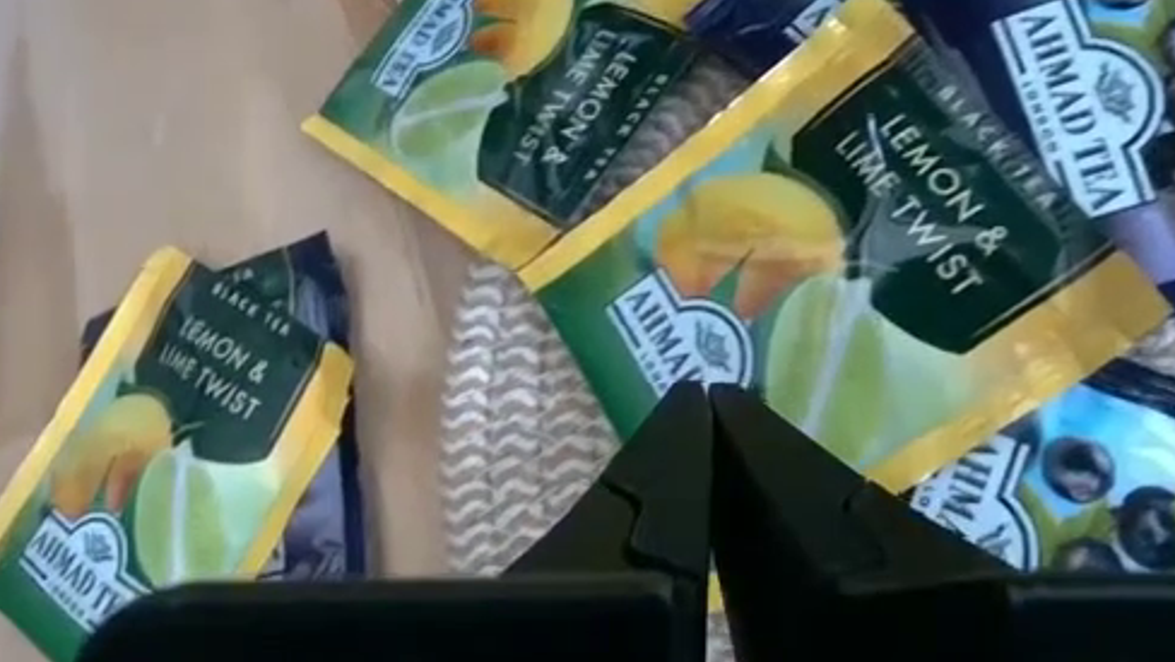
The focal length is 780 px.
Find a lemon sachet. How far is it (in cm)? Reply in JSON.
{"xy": [150, 497], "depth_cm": 14.2}
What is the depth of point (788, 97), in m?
0.128
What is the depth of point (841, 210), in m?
0.120
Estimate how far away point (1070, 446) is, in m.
0.106
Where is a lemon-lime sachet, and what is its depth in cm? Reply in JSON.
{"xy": [492, 99], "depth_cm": 15.2}
